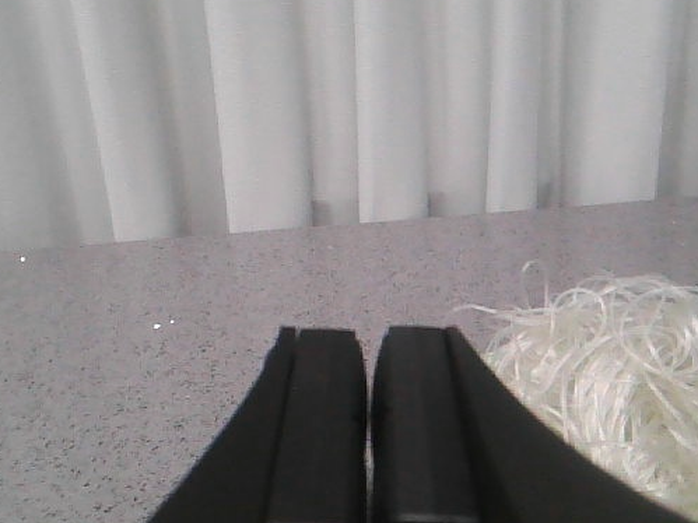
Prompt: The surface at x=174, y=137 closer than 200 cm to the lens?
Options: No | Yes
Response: Yes

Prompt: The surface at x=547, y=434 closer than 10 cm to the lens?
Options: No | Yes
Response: Yes

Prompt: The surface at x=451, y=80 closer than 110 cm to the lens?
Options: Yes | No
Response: Yes

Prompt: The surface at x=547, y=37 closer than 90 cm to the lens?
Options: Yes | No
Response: Yes

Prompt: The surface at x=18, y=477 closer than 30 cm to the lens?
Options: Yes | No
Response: No

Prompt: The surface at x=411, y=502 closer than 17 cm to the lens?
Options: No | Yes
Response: Yes

